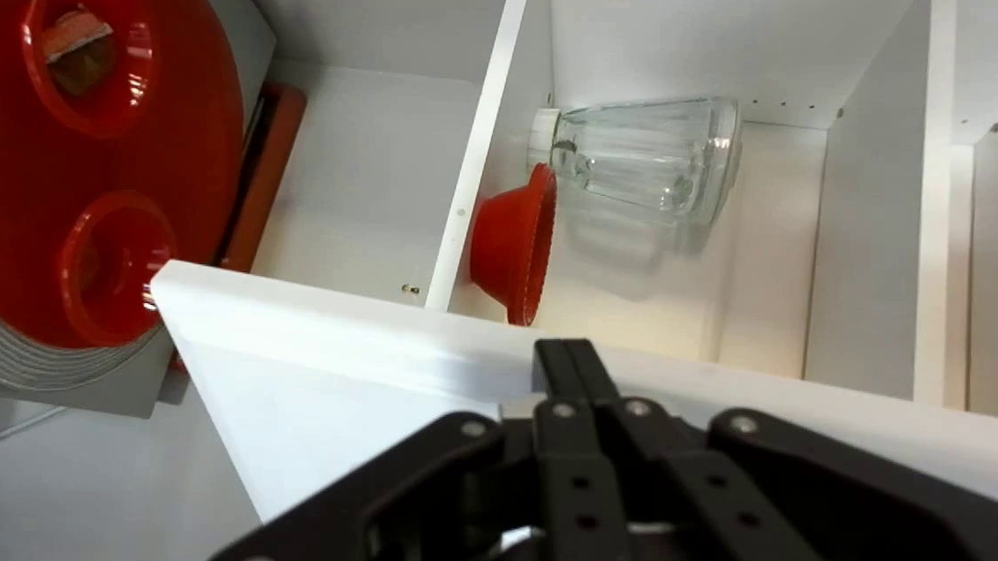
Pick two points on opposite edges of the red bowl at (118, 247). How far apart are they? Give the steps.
Real size ~ 15.3 cm
Edge pixels: (94, 346), (134, 192)
Size in the image = sqrt((134 - 94)**2 + (346 - 192)**2) = 159 px
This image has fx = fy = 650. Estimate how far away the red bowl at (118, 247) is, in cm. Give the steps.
Distance from the camera = focal length * real size / size in the image = 650 * 15.3 / 159 = 62.5 cm
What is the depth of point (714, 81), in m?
0.778
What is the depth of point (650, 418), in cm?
12.5
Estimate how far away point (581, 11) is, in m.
0.727
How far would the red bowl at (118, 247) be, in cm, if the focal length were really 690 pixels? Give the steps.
Distance from the camera = focal length * real size / size in the image = 690 * 15.3 / 159 = 66.4 cm
